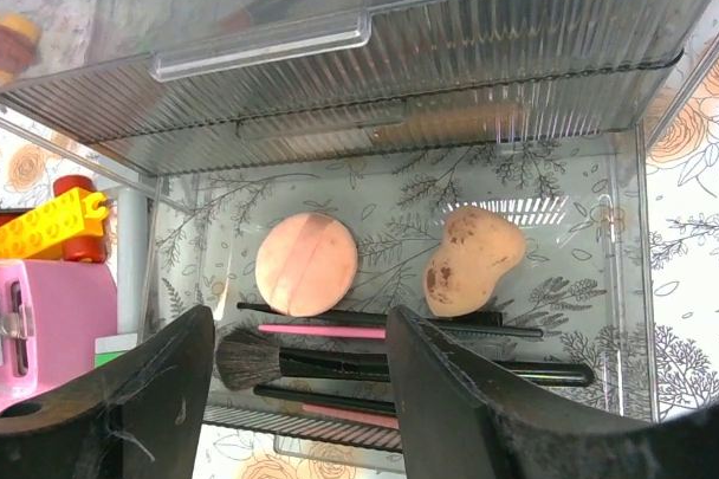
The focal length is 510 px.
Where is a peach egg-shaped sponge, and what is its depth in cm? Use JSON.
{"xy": [305, 260], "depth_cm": 28.0}
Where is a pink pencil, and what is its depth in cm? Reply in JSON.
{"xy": [270, 328], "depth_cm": 29.3}
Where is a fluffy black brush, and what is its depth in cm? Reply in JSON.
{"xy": [257, 361], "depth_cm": 28.0}
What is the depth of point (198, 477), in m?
0.301
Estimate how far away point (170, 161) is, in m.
0.259
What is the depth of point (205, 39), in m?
0.152
